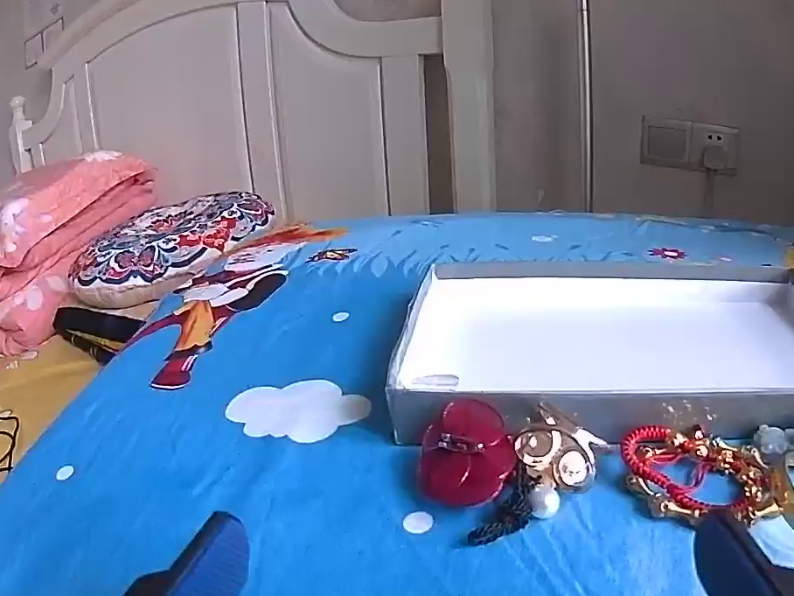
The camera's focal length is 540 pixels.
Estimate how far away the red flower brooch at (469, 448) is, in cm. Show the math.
Physical size ≈ 4.7 cm
Opposite edges: (440, 501), (493, 407)
Size in the image = √((493 - 440)² + (501 - 407)²) = 108 px
Distance from the camera = focal length · physical size / size in the image = 540 · 4.7 / 108 = 23.5 cm
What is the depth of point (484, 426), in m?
0.23
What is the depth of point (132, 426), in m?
0.29
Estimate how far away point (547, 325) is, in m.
0.36
